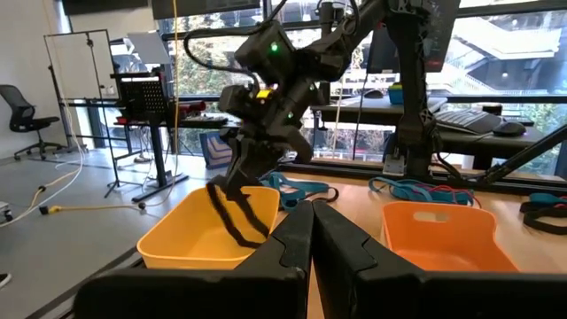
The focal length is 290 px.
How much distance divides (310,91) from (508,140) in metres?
0.745

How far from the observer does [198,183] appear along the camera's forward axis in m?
2.986

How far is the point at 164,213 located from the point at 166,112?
81.0 cm

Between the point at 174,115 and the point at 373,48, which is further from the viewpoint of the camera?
the point at 174,115

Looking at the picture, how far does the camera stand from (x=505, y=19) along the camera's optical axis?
9.008 feet

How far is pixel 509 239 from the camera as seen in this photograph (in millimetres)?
449

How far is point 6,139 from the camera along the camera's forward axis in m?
3.598

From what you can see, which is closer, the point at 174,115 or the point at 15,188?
the point at 174,115

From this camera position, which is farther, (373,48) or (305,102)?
(373,48)

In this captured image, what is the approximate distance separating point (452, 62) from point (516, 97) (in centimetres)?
72.2

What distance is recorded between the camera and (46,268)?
1.661 meters

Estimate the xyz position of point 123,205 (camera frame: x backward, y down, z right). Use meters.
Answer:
(-2.459, 0.370, -1.405)

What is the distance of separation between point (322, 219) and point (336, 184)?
616 millimetres

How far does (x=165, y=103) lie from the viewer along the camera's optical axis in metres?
2.170

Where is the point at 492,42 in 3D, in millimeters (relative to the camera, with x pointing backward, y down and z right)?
(-2825, -1198, 2052)

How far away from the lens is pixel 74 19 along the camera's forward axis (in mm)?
3738

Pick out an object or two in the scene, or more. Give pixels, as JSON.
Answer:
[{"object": "dark strand", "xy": [227, 215]}]

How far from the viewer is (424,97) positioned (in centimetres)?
61.8
